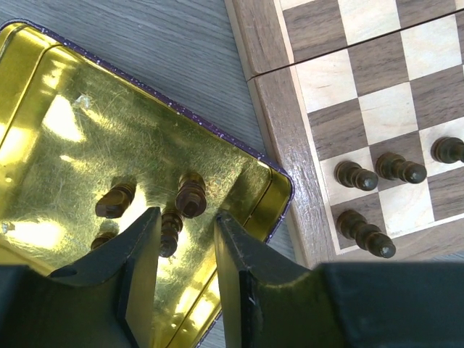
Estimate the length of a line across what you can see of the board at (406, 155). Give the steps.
Actual size ~ 14.0 cm
Edge pixels: (374, 39), (434, 255)
Size in the image = sqrt((434 - 374)**2 + (255 - 39)**2) = 224 px
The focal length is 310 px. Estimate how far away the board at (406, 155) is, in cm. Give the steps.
Depth = focal length * actual size / size in the image = 310 * 14.0 / 224 = 19.4 cm
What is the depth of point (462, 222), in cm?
19.5
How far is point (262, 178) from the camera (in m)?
0.209
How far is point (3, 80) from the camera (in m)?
0.171
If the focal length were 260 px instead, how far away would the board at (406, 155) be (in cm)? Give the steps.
Depth = focal length * actual size / size in the image = 260 * 14.0 / 224 = 16.2 cm
